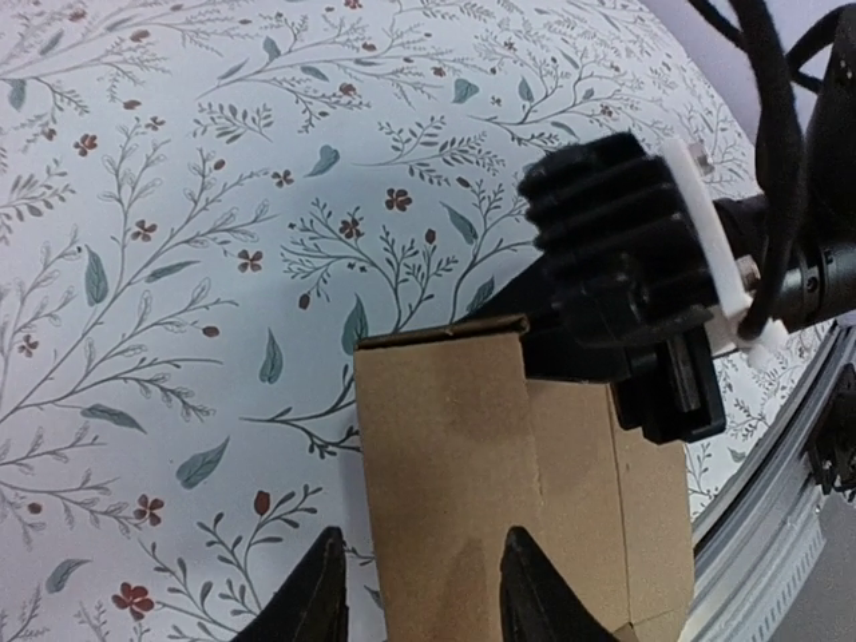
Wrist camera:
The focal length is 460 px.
- If one sentence says the floral cloth near (248, 187) is not left of centre and another says the floral cloth near (248, 187) is not right of centre, which sentence is correct, the second or the first?
= the second
- From which side should air be blown at the floral cloth near (248, 187) to move it toward the photo's middle, left or right?
= left
